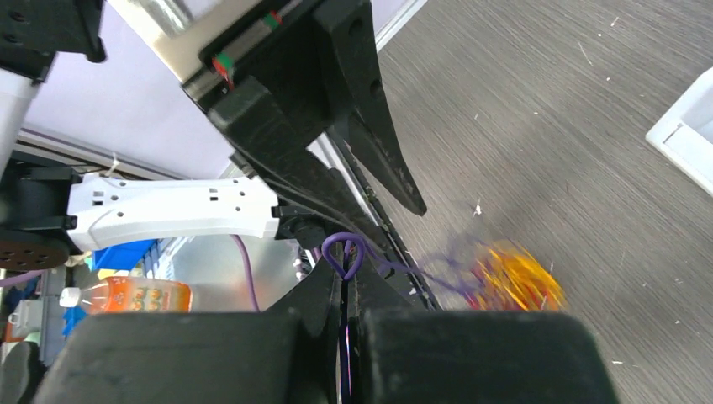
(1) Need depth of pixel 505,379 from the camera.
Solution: 0.030 meters
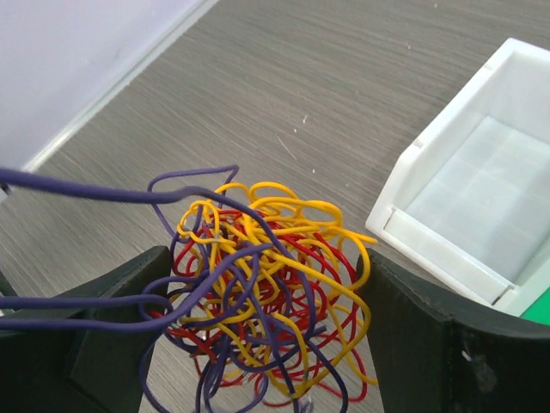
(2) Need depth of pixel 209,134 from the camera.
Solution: 0.421 meters
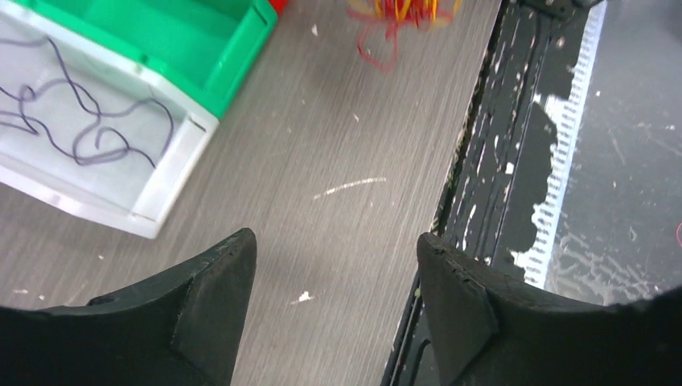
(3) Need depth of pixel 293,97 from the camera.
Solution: 0.362 meters
